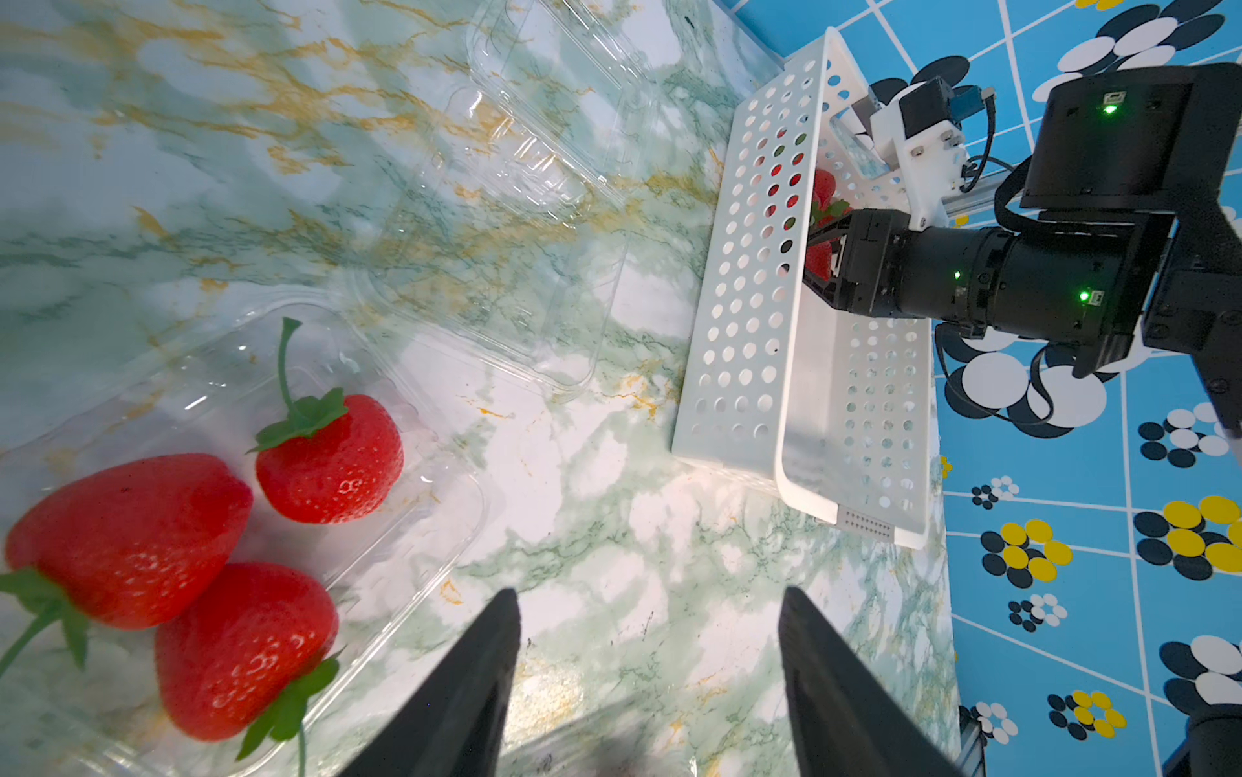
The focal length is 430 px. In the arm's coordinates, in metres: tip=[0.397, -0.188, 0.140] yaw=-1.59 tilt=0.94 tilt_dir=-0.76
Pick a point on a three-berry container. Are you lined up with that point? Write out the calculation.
Three-berry container: pixel (443, 484)
Spot straight below the gripper: (445, 531)
Gap right in the picture ≈ -0.002 m
Gap up in the picture ≈ 0.018 m
Picture right, in the arm's axes = (cos(yaw), sin(yaw)) = (cos(-1.59), sin(-1.59)) = (-0.019, -1.000)
Picture up, in the arm's axes = (-sin(yaw), cos(yaw)) = (1.000, -0.019)
Move = gap right * picture right + gap up * picture up = -0.002 * (-0.019, -1.000) + 0.018 * (1.000, -0.019) = (0.018, 0.002) m
Target = tip + move = (0.397, -0.188) + (0.018, 0.002) = (0.415, -0.186) m
Distance to move = sqrt(0.018^2 + 0.002^2) = 0.018 m
Lined up (within 0.02 m)? 0.018 < 0.02, so yes
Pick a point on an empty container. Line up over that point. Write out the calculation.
Empty container: pixel (510, 269)
Spot straight below the gripper: (445, 531)
Gap right in the picture ≈ 0.021 m
Gap up in the picture ≈ 0.113 m
Picture right, in the arm's axes = (cos(yaw), sin(yaw)) = (cos(-1.59), sin(-1.59)) = (-0.019, -1.000)
Picture up, in the arm's axes = (-sin(yaw), cos(yaw)) = (1.000, -0.019)
Move = gap right * picture right + gap up * picture up = 0.021 * (-0.019, -1.000) + 0.113 * (1.000, -0.019) = (0.113, -0.023) m
Target = tip + move = (0.397, -0.188) + (0.113, -0.023) = (0.510, -0.211) m
Distance to move = sqrt(0.113^2 + (-0.023)^2) = 0.115 m
Already lined up (within 0.02 m)? 0.115 >= 0.02, so no
